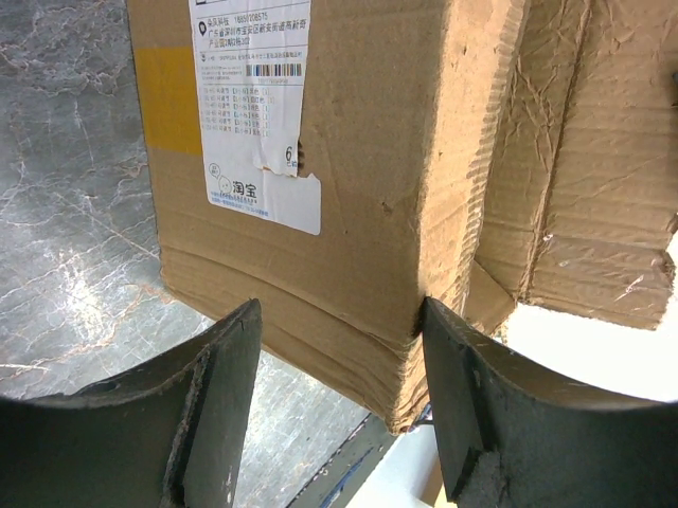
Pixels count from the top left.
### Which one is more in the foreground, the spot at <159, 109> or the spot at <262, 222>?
the spot at <262, 222>

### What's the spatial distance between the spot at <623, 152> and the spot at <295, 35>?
7.3 in

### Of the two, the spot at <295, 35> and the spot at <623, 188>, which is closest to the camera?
the spot at <295, 35>

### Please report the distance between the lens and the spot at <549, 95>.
8.9 in

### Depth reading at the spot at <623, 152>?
8.6 in

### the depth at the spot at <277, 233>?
6.6 in

